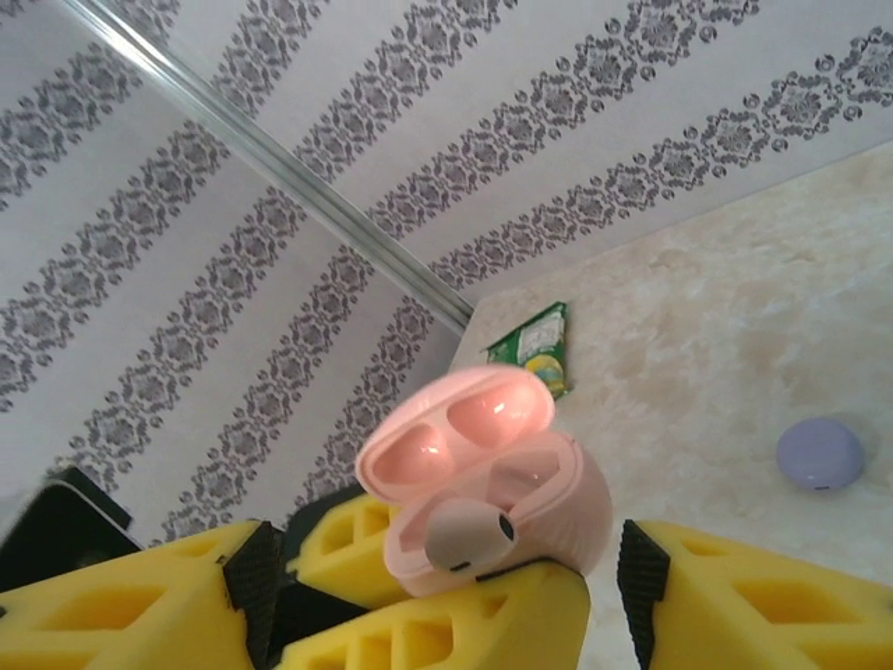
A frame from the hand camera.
Q: Measured against the case located at (544, 510), does the lilac round disc sit left or right in the frame?
A: right
Q: If the case located at (544, 510) stays put, does the lilac round disc need a nudge closer to the camera or farther from the camera to meet it?
A: closer
